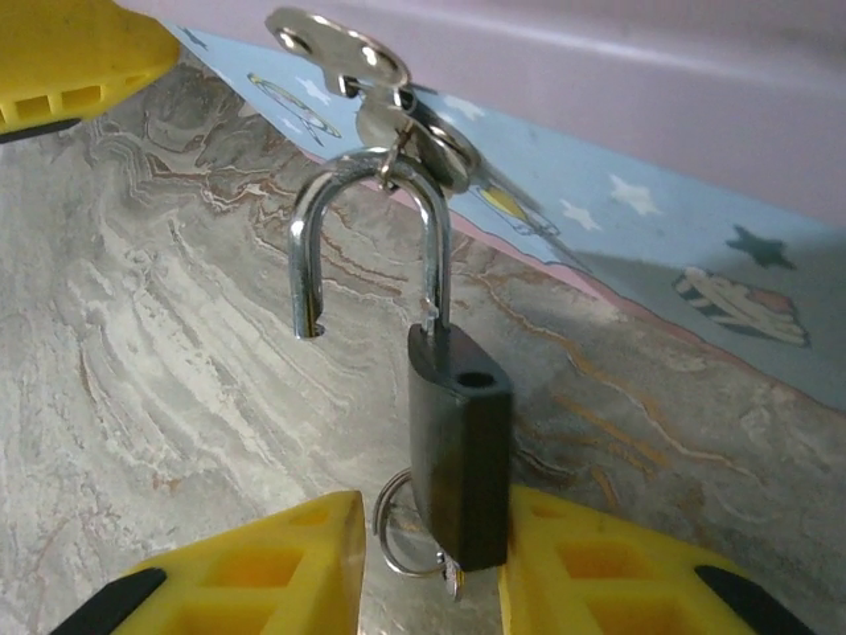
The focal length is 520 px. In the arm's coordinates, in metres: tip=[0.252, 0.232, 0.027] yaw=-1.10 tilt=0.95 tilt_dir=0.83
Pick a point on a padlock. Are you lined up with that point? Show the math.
Padlock: at (459, 390)
Going straight down, the gripper lands at: (431, 513)
Gap right in the image: about 0.017 m
Gap up in the image: about 0.014 m
Image right, in the arm's axes = (cos(yaw), sin(yaw)) = (cos(-1.10), sin(-1.10)) = (0.454, -0.891)
Image up, in the arm's axes = (-sin(yaw), cos(yaw)) = (0.891, 0.454)
Move = gap right * image right + gap up * image up = 0.017 * (0.454, -0.891) + 0.014 * (0.891, 0.454) = (0.020, -0.009) m
New position = tip + move = (0.252, 0.232) + (0.020, -0.009) = (0.272, 0.223) m
Distance to move = sqrt(0.020^2 + (-0.009)^2) = 0.022 m
Lined up (within 0.02 m)? 0.022 >= 0.02, so no
